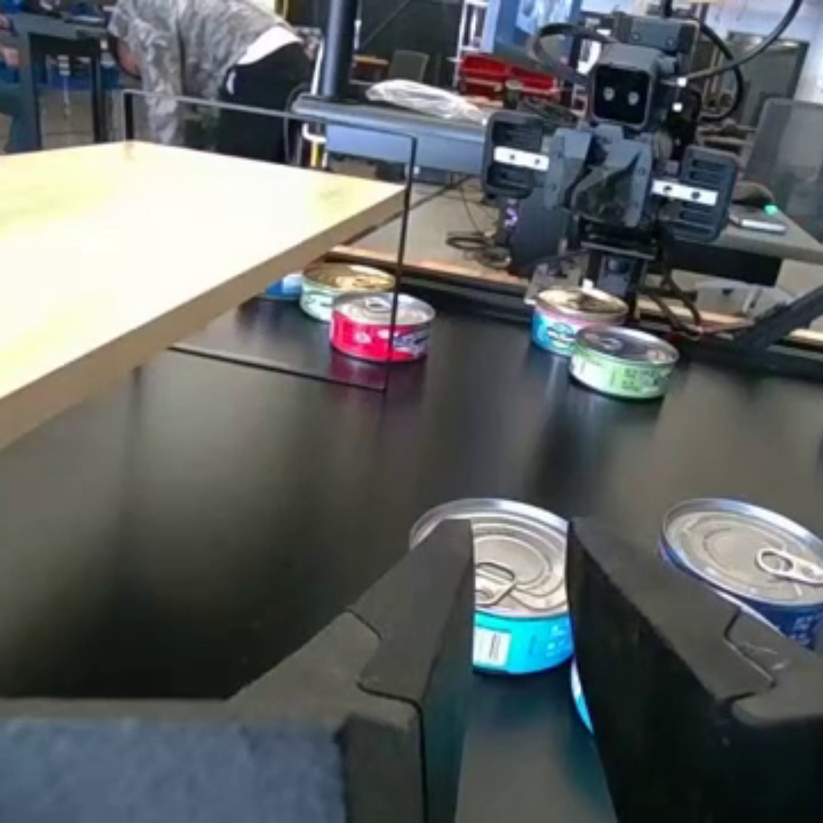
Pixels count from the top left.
(1) Lining up with the silver pull-tab lid at column 776, row 561 — what's the left/right and up/down move for the gripper?
Solution: Right by 14.7 cm; down by 13.4 cm
(2) Robot, how far are your fingertips from the short teal-labelled silver-lidded tuna tin at column 522, row 606?
Solution: 20.6 cm
(3) What's the along-axis gap between the gripper tips and the silver pull-tab lid at column 776, row 561?
Solution: 22.2 cm
